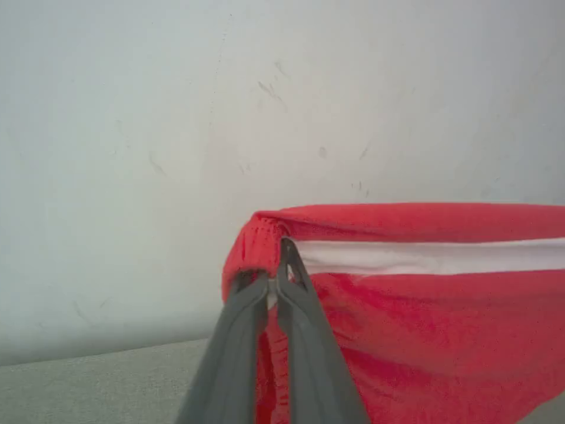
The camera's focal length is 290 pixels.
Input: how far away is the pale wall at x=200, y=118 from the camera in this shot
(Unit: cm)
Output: around 32.1 centimetres
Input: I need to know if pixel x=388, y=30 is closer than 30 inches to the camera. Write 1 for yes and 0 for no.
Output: 1
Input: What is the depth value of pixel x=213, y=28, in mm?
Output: around 275 millimetres
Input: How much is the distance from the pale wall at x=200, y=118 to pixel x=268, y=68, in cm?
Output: around 9.0 centimetres
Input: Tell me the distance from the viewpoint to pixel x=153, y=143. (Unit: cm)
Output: around 32.2 centimetres
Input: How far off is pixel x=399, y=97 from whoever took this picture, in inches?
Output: around 14.8 inches
